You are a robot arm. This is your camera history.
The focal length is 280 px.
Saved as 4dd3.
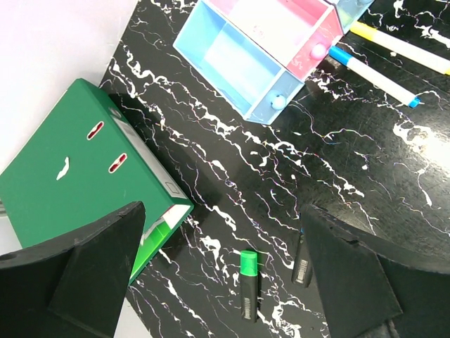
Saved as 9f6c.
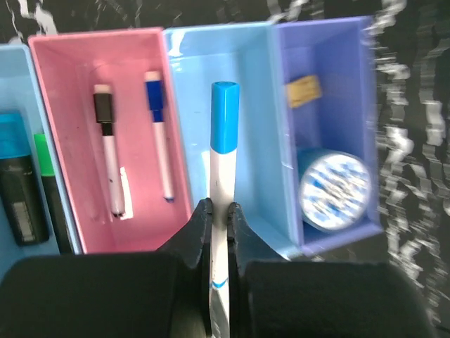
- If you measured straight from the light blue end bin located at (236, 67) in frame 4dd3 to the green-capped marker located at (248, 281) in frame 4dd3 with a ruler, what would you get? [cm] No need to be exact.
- It's about 32 cm.
